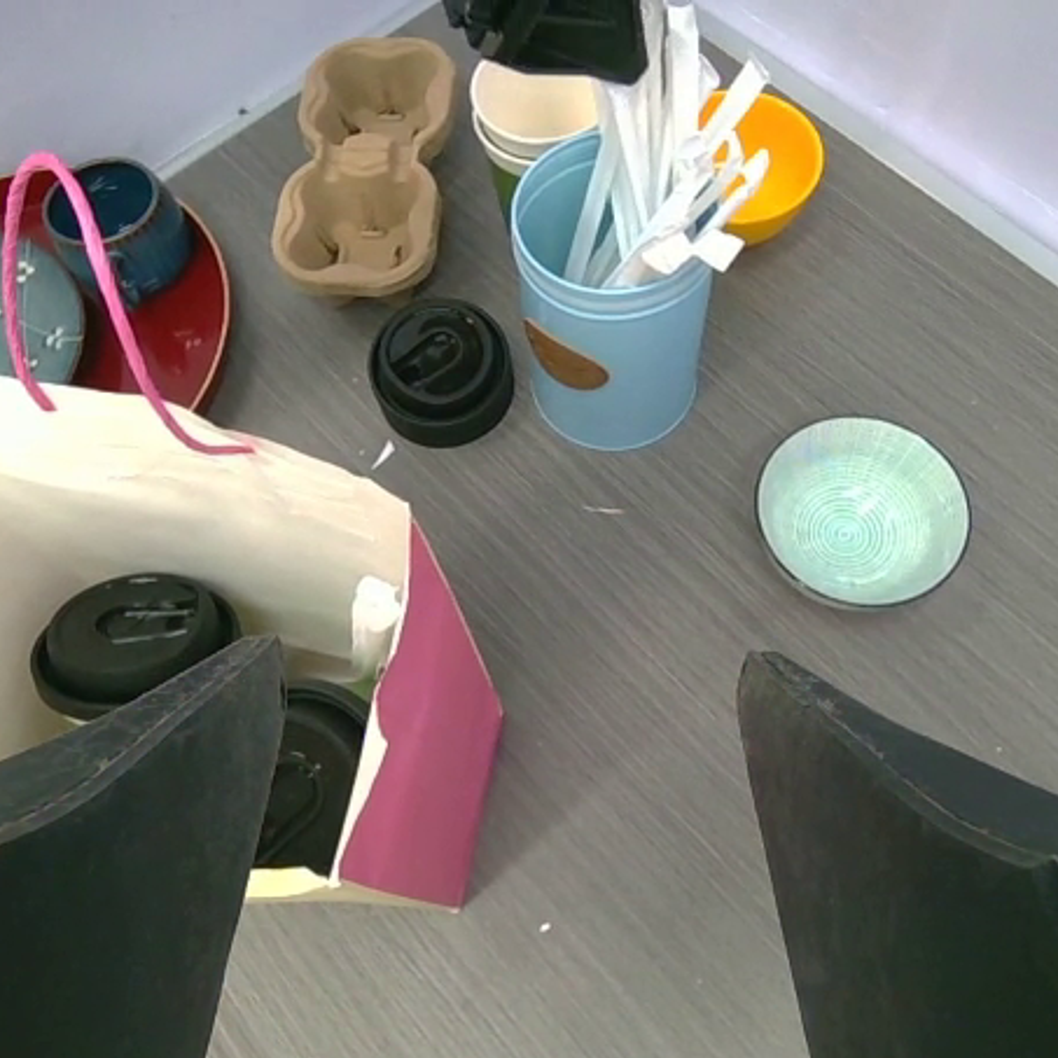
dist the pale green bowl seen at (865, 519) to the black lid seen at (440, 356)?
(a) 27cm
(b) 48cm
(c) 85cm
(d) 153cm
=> (a) 27cm
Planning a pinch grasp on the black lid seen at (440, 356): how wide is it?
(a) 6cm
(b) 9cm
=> (b) 9cm
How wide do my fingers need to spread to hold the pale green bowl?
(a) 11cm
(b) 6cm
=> (a) 11cm
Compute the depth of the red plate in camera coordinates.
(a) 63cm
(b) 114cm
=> (a) 63cm
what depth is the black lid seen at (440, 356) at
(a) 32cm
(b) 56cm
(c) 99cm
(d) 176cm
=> (b) 56cm
